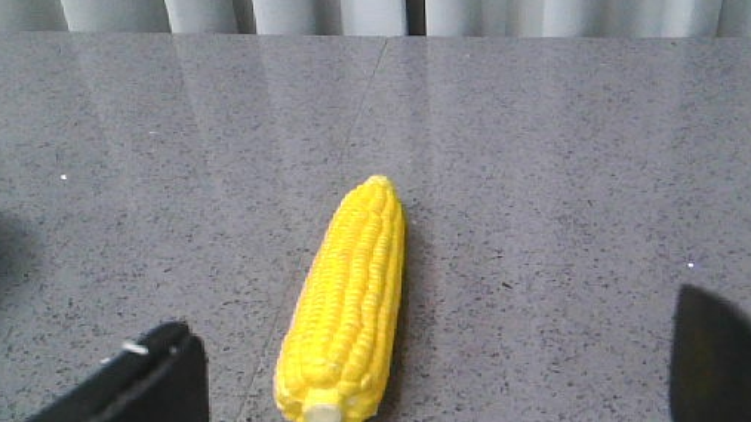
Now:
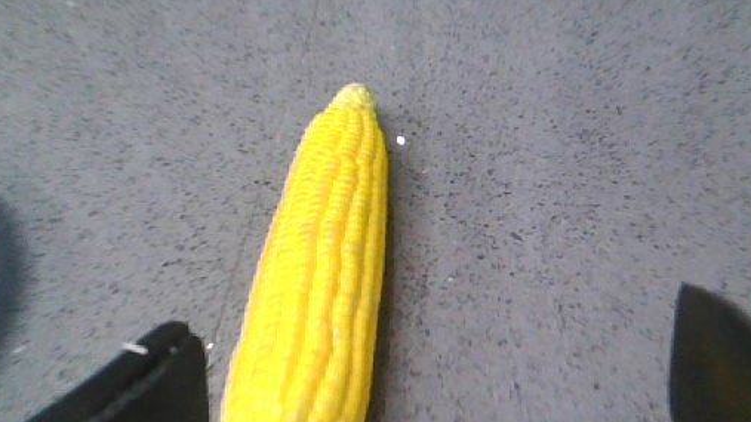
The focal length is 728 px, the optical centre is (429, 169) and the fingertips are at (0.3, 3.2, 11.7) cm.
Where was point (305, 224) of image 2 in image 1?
[342, 250]
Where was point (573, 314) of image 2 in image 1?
[552, 336]
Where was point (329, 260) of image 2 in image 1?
[360, 271]
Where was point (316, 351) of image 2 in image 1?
[350, 324]
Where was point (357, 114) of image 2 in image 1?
[382, 189]
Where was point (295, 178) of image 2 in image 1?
[334, 227]
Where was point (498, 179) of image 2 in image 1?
[492, 248]
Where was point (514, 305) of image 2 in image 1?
[505, 330]
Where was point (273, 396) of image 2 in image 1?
[318, 350]
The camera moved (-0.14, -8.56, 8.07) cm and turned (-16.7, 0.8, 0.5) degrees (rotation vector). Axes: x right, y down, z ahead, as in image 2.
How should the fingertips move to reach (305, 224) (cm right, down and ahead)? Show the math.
Match in image 1: (342, 250)
Lens distortion: small
Without the rotation = (342, 250) rotated by (16.7, -0.8, -0.5) degrees = (330, 37)
Shift in y = 37 − 224 = -187 px
Pixels from centre = 37 − 169 = -132 px
Depth = (focal length × move down − pixels from centre × move ahead) ÷ shift = (728 × (-8.56) − (-132) × 8.07) ÷ (-187) = (-6231.68 − (-1065.24)) ÷ (-187) = -5166.44 ÷ (-187) = 27.6 cm
Right of the camera = (x − centre x) × depth ÷ focal length = (305 − 429) × 27.6 ÷ 728 = -4.7 cm
Down from the camera = (y − centre y) × depth ÷ focal length = (224 − 169) × 27.6 ÷ 728 = 2.1 cm
Offset = (right, down, depth) − fingertips = (-4.7, 2.1, 27.6) − (0.3, 3.2, 11.7) = (-5.0, -1.1, 15.9) cm
Between the fingers? no
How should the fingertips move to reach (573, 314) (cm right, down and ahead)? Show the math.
Match in image 1: (552, 336)
Lens distortion: small
Without the rotation = (552, 336) rotated by (16.7, -0.8, -0.5) degrees = (539, 120)
Shift in y = 120 − 314 = -194 px
Pixels from centre = 120 − 169 = -49 px
Depth = (focal length × move down − pixels from centre × move ahead) ÷ shift = (728 × (-8.56) − (-49) × 8.07) ÷ (-194) = (-6231.68 − (-395.43)) ÷ (-194) = -5836.25 ÷ (-194) = 30.1 cm
Right of the camera = (x − centre x) × depth ÷ focal length = (573 − 429) × 30.1 ÷ 728 = 6.0 cm
Down from the camera = (y − centre y) × depth ÷ focal length = (314 − 169) × 30.1 ÷ 728 = 6.0 cm
Offset = (right, down, depth) − fingertips = (6.0, 6.0, 30.1) − (0.3, 3.2, 11.7) = (5.7, 2.8, 18.4) cm
Between the fingers? no
